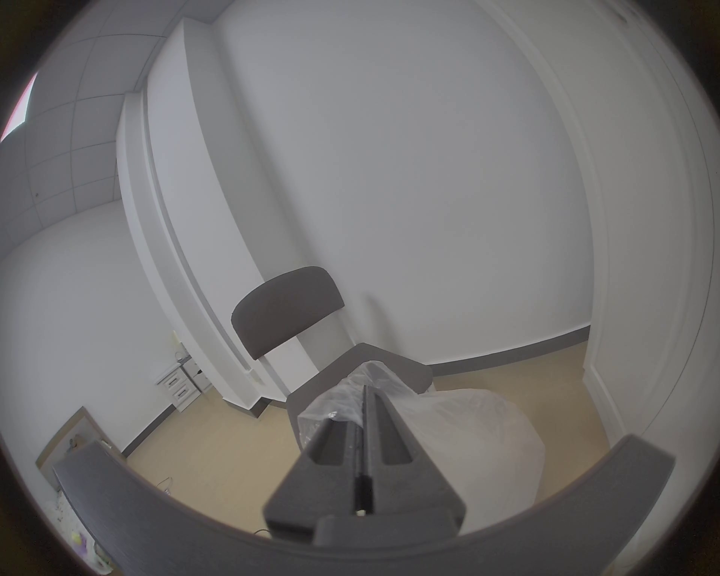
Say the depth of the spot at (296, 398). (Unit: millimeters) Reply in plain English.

Along the camera's viewing axis, the spot at (296, 398) is 577 mm out.

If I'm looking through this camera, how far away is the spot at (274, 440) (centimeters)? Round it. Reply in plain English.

In this image, the depth of the spot at (274, 440) is roughly 91 cm.

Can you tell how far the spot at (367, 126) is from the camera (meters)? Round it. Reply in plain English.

From the viewpoint of this photo, the spot at (367, 126) is 0.59 m away.

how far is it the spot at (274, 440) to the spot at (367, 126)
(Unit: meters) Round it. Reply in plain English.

The vector from the spot at (274, 440) to the spot at (367, 126) has a length of 1.63 m.

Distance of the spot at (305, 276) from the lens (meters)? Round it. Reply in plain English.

In camera coordinates, the spot at (305, 276) has a depth of 0.67 m.

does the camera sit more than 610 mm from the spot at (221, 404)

yes

